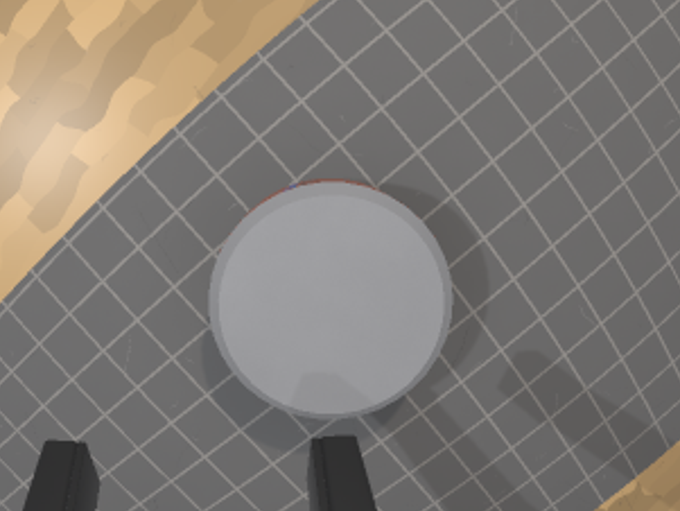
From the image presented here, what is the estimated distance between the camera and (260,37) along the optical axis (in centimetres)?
21.4

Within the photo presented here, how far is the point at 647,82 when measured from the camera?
22.4cm

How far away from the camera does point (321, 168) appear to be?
224 millimetres

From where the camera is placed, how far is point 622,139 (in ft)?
0.747

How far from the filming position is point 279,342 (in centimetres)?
19.8

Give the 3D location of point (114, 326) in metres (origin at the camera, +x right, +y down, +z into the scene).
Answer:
(-0.093, 0.029, 0.230)

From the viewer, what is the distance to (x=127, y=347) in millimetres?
232

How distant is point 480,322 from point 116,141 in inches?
6.43

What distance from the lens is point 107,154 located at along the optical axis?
8.58 inches

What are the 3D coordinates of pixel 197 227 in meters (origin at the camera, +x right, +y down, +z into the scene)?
(-0.055, -0.011, 0.225)

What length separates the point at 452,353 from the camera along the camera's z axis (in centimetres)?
24.0

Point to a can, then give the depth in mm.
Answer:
[330,299], 197 mm
